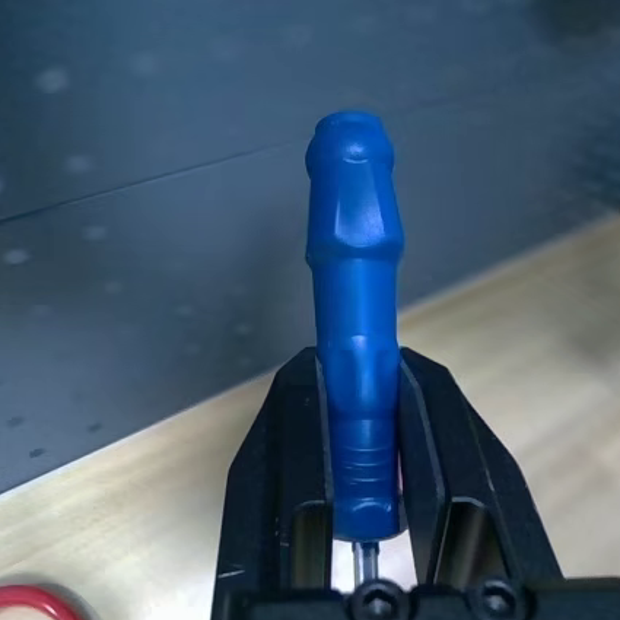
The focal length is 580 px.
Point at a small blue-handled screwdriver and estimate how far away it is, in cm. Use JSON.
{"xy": [356, 232], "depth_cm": 11.3}
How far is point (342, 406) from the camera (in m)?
0.111
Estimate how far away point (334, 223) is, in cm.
11.3
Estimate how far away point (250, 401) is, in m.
0.285
